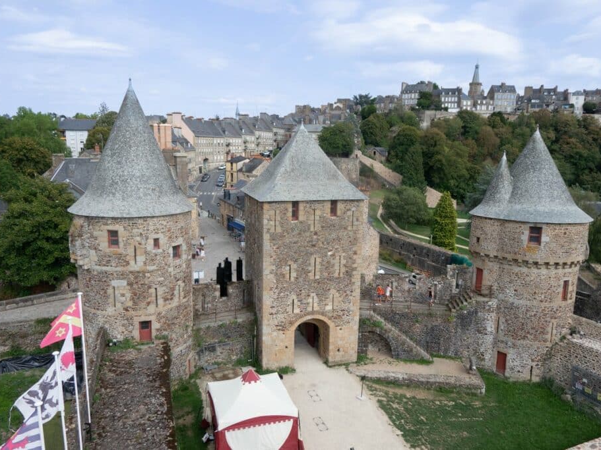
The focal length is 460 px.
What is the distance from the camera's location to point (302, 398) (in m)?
17.3

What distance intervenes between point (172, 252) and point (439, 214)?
27372 mm

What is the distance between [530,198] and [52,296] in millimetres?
24375

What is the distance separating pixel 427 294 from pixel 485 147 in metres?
54.1

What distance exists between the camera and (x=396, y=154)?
65421mm

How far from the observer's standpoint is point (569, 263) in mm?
19156

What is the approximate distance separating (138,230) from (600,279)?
27185 mm

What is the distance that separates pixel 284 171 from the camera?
59.7 ft

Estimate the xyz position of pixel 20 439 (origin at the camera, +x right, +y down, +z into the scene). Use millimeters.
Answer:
(-5405, 4158, 8912)

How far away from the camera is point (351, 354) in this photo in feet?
65.4

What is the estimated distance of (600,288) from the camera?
85.2 feet

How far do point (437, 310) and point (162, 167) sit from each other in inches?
551

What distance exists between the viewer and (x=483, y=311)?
20.5 m

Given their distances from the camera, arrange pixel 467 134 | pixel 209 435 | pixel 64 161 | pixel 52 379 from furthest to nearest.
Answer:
pixel 467 134 → pixel 64 161 → pixel 209 435 → pixel 52 379

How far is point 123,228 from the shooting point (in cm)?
1554

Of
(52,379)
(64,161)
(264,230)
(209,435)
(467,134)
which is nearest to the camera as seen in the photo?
(52,379)

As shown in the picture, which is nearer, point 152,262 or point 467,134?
point 152,262

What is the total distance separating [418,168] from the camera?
60.0 meters

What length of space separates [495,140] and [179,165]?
55.1m

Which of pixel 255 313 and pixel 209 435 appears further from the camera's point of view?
pixel 255 313

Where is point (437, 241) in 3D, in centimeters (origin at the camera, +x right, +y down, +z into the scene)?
(1171, 141, 3876)

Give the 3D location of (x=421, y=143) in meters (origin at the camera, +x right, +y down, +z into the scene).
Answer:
(17.25, -11.58, 64.93)

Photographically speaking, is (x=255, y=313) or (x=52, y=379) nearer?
(x=52, y=379)
